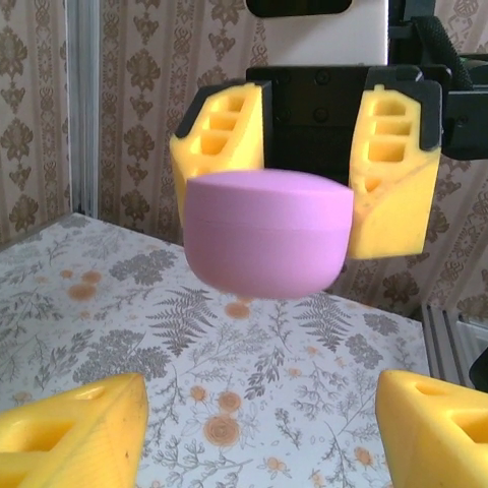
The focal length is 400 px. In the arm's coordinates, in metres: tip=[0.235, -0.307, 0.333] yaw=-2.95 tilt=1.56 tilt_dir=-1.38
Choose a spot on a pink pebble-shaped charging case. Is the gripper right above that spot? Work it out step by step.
Pink pebble-shaped charging case: pixel (267, 231)
Spot straight below the gripper: (262, 389)
Offset right in the image: about -0.006 m
Offset up in the image: about 0.000 m
Image right, in the arm's axes = (cos(yaw), sin(yaw)) = (cos(-2.95), sin(-2.95)) = (-0.982, -0.190)
Image up, in the arm's axes = (-sin(yaw), cos(yaw)) = (0.190, -0.982)
Move = offset right * image right + offset up * image up = -0.006 * (-0.982, -0.190) + 0.000 * (0.190, -0.982) = (0.006, 0.001) m
Goal = tip + move = (0.235, -0.307) + (0.006, 0.001) = (0.241, -0.306) m
Length of the move = sqrt(0.006^2 + 0.001^2) = 0.006 m
Lined up (within 0.02 m)? 0.006 < 0.02, so yes
